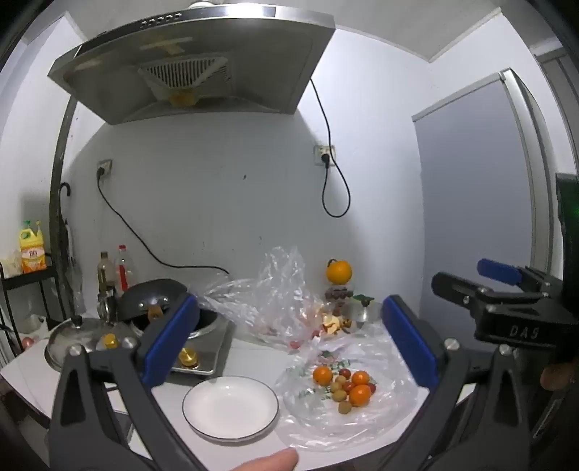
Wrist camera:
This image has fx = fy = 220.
Pixel column 300, row 412 has a depth from the camera of 0.309 meters.
Pixel column 305, row 107 has a depth from the camera of 0.879 meters.
Pixel column 240, row 129 has a depth from the camera of 0.834 meters.
Pixel column 410, row 358 has a depth from the camera of 0.079 meters.
Pixel column 157, row 350 has a depth from the camera of 0.070 meters.
Pixel column 364, row 89 has a depth from the camera of 0.930 meters.
